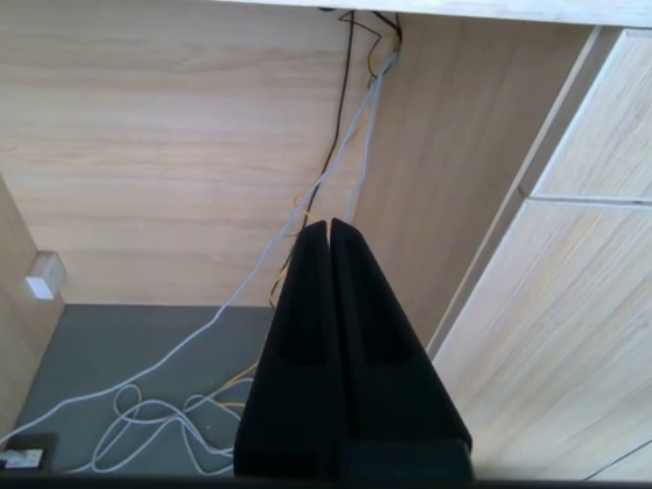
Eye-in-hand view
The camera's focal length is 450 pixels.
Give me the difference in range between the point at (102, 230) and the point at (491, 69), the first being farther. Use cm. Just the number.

55.0

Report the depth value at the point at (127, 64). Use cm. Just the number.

72.2

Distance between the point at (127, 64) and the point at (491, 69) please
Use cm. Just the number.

58.2

